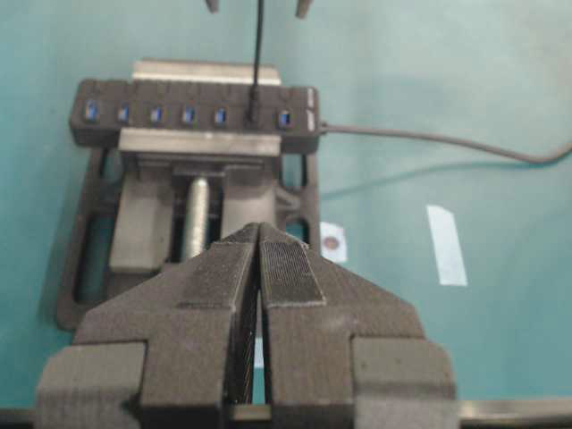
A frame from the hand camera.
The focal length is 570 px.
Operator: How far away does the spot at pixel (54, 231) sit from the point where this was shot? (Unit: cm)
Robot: 35.7 centimetres.
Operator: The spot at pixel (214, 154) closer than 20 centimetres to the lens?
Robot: No.
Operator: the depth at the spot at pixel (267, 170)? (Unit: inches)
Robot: 13.3 inches.
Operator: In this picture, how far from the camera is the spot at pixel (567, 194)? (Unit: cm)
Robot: 39.8 centimetres.
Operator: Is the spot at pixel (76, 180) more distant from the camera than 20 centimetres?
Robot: Yes.
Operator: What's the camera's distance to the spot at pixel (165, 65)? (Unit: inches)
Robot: 14.4 inches.
